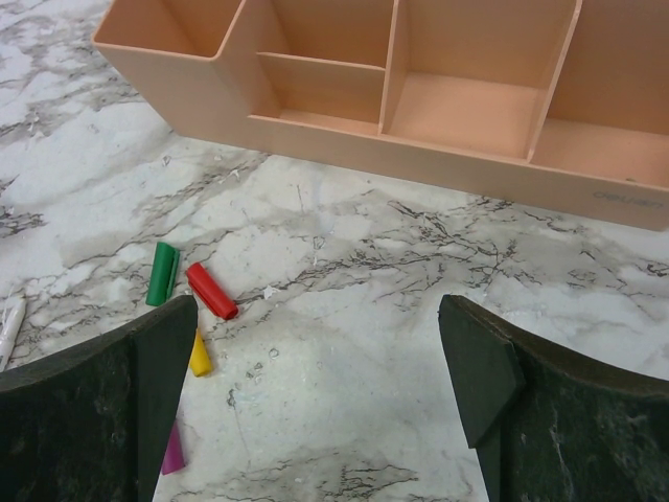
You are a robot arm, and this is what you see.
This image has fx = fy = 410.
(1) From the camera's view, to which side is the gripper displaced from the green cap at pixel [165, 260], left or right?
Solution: Right
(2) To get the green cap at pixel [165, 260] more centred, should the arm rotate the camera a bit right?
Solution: No
